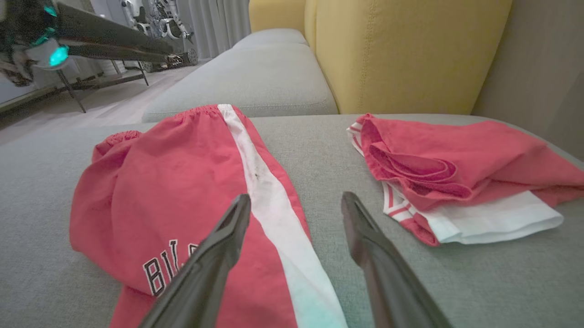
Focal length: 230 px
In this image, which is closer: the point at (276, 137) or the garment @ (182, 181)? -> The garment @ (182, 181).
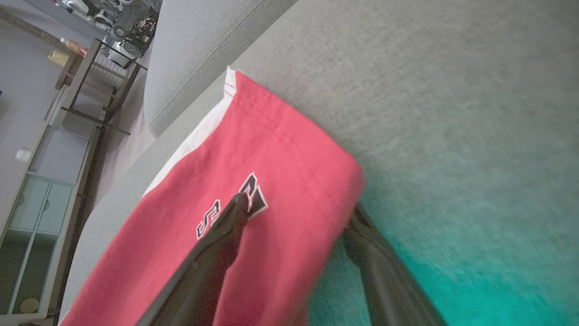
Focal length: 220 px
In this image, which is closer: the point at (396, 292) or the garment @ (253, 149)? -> The point at (396, 292).
